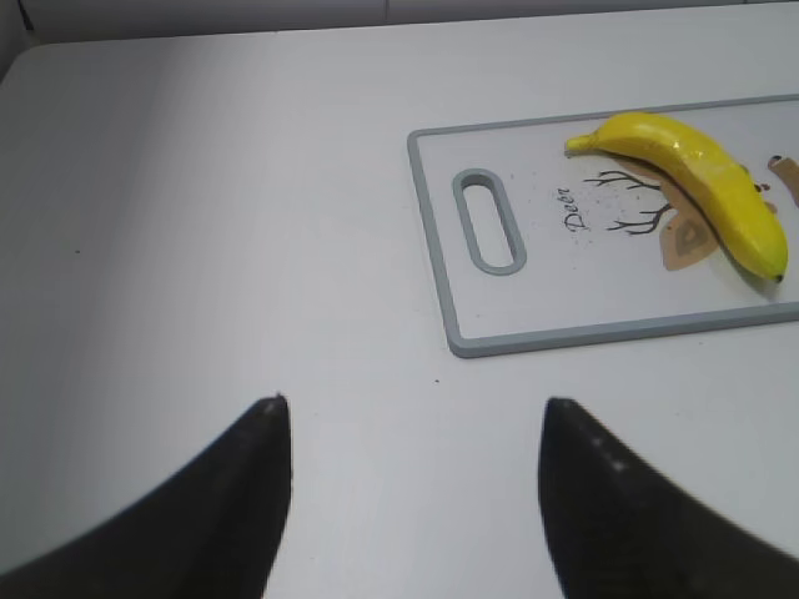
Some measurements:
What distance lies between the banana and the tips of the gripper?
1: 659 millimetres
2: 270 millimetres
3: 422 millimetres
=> 3
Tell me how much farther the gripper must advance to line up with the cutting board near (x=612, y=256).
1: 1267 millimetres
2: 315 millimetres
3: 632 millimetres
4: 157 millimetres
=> 2
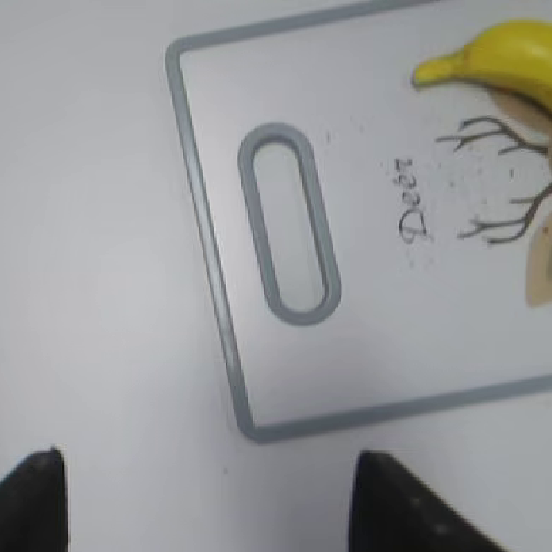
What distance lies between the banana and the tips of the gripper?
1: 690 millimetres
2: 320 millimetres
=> 2
